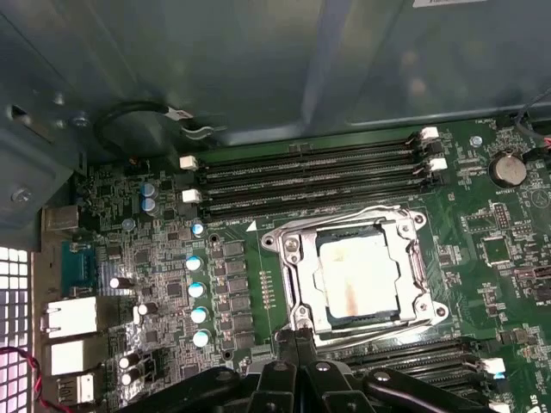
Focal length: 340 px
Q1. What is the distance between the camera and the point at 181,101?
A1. 169 millimetres.

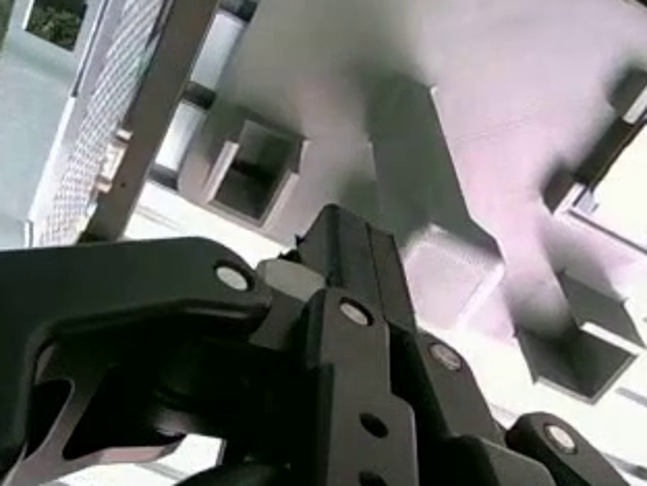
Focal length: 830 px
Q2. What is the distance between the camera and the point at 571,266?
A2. 373 millimetres.

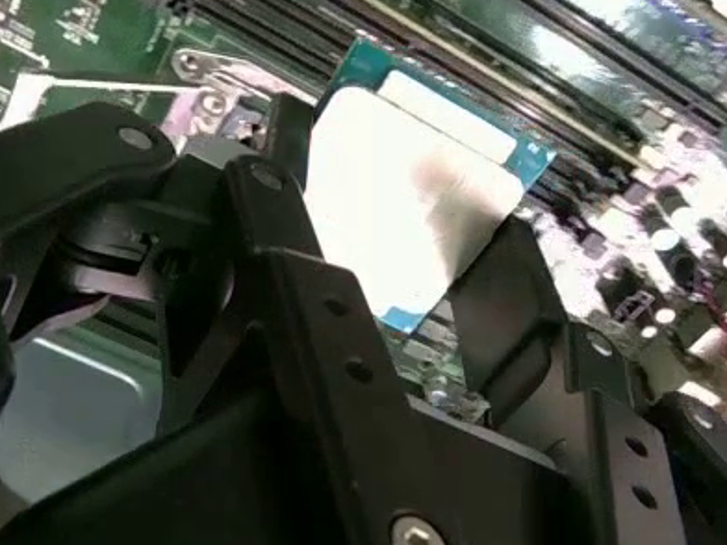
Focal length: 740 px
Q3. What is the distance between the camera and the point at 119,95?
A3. 221 millimetres.

